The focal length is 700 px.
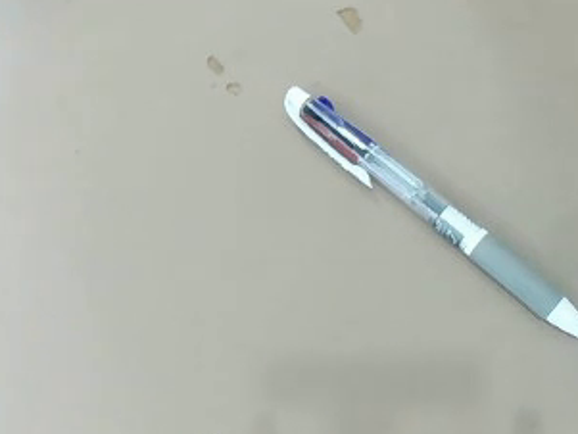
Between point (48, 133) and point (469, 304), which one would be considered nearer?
point (469, 304)

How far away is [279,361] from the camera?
0.25 meters

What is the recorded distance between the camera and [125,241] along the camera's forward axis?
0.28 meters

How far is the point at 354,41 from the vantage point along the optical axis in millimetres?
267

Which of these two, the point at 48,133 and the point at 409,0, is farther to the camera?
the point at 48,133

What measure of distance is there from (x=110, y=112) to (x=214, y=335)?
0.11 m

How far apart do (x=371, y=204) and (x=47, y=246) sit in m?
0.14

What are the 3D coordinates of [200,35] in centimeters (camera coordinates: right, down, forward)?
(-3.8, -7.6, 28.6)

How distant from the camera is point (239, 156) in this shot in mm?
272

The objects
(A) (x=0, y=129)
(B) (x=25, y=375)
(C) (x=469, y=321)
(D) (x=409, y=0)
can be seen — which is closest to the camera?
(C) (x=469, y=321)

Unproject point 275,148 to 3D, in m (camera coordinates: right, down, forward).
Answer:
(-0.005, -0.026, 0.268)

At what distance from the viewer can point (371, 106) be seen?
0.26 m

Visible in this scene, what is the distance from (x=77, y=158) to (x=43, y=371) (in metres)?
0.09

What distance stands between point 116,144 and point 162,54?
0.04 metres

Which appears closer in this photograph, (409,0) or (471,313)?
(471,313)

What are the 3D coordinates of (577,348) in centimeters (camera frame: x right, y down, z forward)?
(9.9, 4.5, 22.4)

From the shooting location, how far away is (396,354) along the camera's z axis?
0.24m

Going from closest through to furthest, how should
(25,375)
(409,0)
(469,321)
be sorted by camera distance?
(469,321) → (409,0) → (25,375)

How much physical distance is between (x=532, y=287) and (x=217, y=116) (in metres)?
0.14

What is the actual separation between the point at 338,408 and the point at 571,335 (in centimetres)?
8.7

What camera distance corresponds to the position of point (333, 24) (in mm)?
270

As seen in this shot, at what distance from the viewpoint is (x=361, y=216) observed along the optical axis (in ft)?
0.83

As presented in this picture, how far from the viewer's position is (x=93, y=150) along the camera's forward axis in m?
0.29
